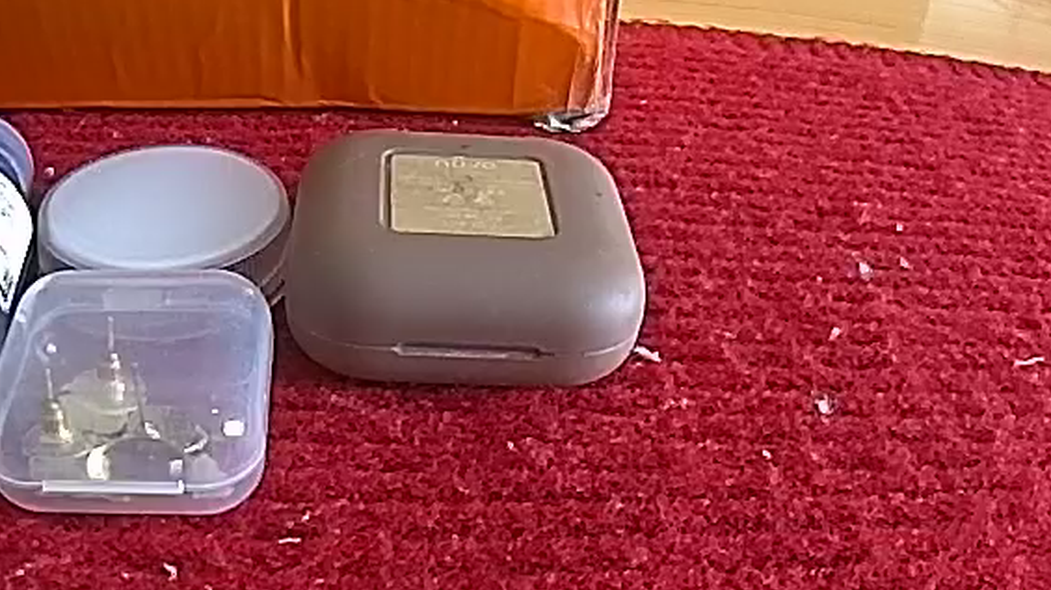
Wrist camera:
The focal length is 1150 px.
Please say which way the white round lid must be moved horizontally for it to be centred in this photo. right
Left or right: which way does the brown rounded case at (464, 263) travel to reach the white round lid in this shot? left
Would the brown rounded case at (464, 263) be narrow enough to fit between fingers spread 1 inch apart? no
